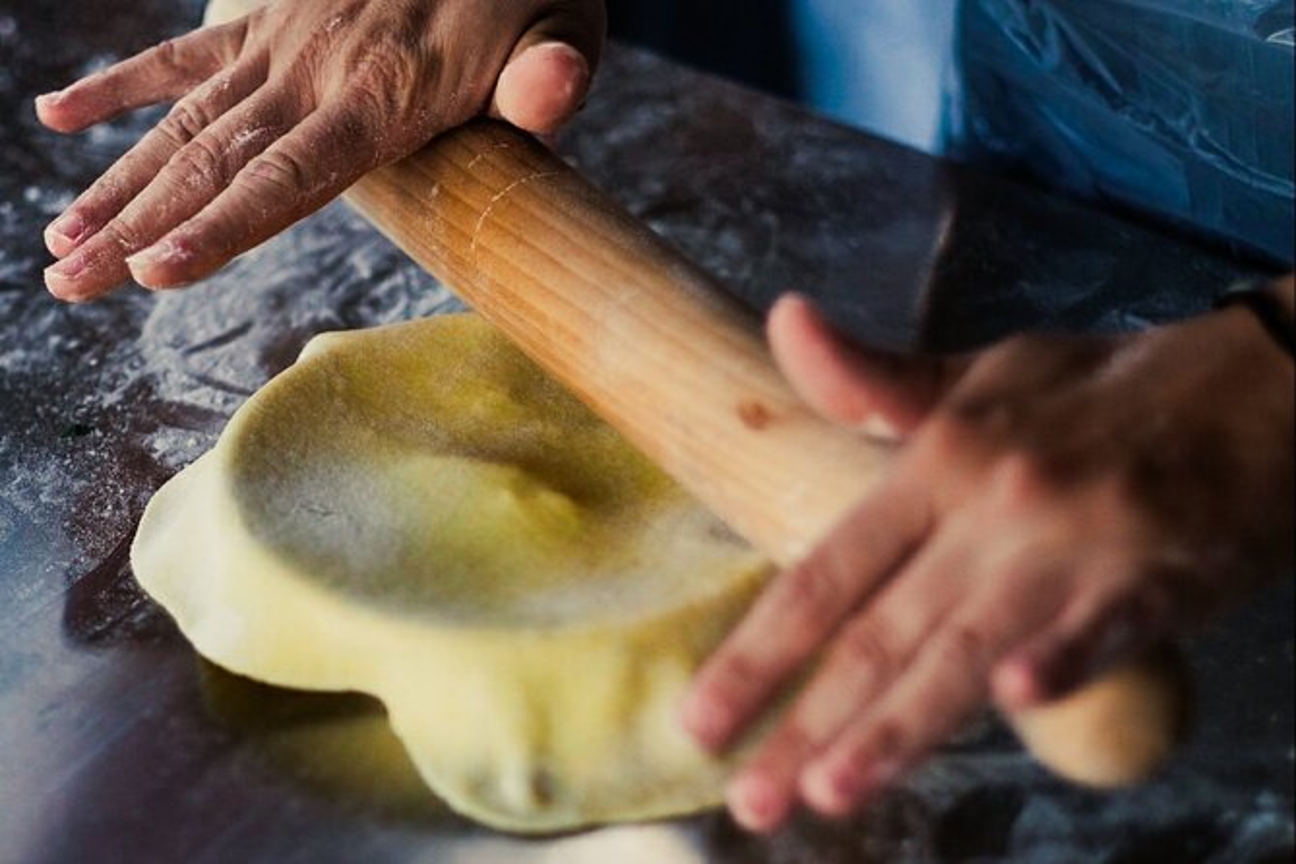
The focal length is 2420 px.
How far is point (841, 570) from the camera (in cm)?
59.5
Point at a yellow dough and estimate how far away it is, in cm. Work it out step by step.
Location: (458, 572)
Edge pixels: (225, 438), (725, 764)
Span in pixels = √((725 - 225)² + (764 - 438)²) = 597 px
Actual span ≈ 17.6 cm
Depth = focal length × actual span / span in pixels = 2420 × 17.6 / 597 = 71.3 cm
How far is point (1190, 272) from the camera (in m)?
0.912
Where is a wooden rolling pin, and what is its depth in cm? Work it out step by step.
Location: (690, 382)
Edge pixels: (417, 155), (1155, 766)
Span in pixels = √((1155 - 417)² + (766 - 155)²) = 958 px
Actual span ≈ 27.9 cm
Depth = focal length × actual span / span in pixels = 2420 × 27.9 / 958 = 70.5 cm
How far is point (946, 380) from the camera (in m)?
0.635
